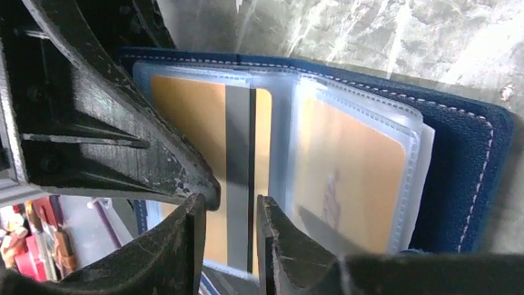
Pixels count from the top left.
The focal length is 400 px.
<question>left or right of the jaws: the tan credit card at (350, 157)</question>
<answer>right</answer>
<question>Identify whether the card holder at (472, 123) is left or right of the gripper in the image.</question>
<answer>right</answer>
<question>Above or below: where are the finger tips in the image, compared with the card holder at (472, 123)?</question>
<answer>below</answer>
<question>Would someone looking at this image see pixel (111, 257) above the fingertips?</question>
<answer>no</answer>
